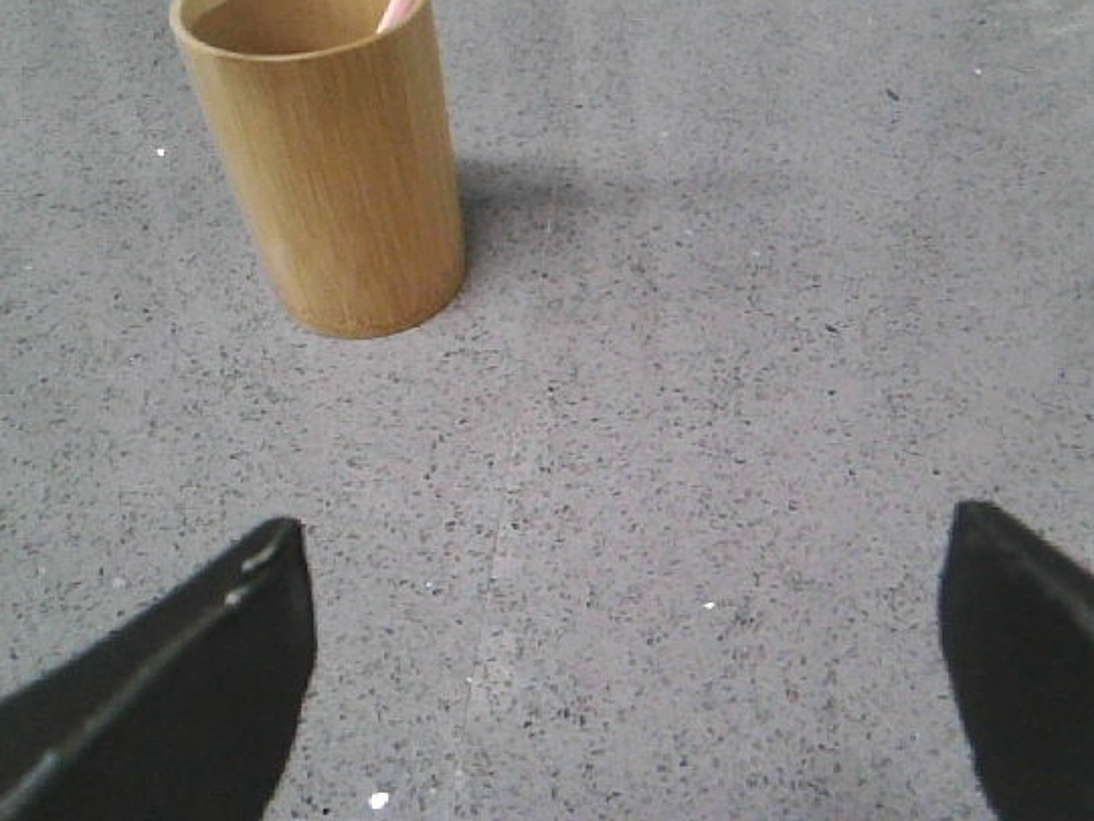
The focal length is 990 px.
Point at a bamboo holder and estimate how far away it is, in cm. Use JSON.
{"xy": [322, 104], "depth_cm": 31.2}
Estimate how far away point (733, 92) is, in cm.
51.9
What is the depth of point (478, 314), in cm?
40.7
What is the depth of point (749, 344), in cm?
39.7
